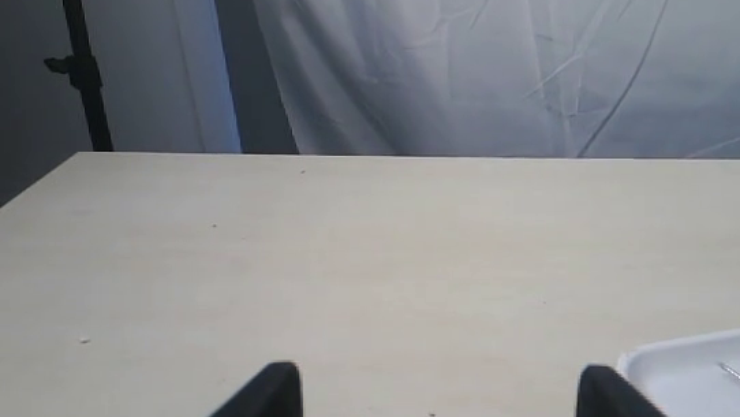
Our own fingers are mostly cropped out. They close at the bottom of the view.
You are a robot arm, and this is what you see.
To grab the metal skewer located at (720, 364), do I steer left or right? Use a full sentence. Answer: The metal skewer located at (720, 364) lies to the gripper's right.
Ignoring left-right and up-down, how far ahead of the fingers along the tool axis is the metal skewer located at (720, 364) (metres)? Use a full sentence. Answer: The axial distance from the jaws to the metal skewer located at (720, 364) is 0.246 metres.
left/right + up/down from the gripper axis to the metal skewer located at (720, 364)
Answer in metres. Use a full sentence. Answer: Aligning the claw with the metal skewer located at (720, 364) in the end effector's frame takes 0.166 metres right and 0.143 metres down.
